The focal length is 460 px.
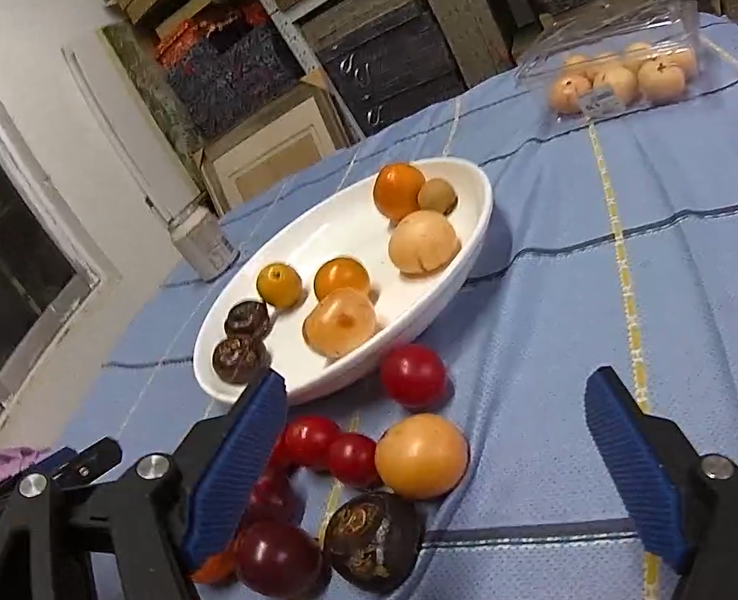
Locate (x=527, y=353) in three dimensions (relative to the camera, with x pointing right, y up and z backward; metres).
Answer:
(0.077, -0.027, -0.215)

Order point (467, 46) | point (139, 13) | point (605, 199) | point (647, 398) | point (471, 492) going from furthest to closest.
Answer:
point (139, 13) > point (467, 46) > point (605, 199) > point (471, 492) > point (647, 398)

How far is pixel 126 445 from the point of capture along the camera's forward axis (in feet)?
1.267

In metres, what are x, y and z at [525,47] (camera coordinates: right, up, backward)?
(0.441, 0.734, -1.135)

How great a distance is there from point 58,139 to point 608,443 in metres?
1.731

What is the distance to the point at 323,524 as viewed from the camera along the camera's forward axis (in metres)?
0.208

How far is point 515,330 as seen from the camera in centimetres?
22.9

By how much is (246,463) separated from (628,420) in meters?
0.081

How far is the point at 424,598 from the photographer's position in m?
0.153

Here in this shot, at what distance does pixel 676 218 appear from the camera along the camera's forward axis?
8.29 inches

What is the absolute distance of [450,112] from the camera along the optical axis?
1.828 ft

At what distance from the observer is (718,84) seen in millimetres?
267

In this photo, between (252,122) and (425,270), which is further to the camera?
(252,122)

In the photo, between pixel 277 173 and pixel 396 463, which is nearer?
pixel 396 463

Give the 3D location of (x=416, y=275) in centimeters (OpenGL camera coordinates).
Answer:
(3.2, 1.7, -30.8)

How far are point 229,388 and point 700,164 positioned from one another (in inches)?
13.71

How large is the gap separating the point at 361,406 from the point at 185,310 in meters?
0.386

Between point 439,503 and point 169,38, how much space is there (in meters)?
1.903

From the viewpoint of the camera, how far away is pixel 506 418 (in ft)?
0.644

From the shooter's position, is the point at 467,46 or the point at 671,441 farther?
the point at 467,46

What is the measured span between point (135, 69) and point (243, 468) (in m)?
1.898

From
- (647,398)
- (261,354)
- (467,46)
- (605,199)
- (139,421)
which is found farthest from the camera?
(467,46)

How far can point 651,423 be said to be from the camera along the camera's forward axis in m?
0.079
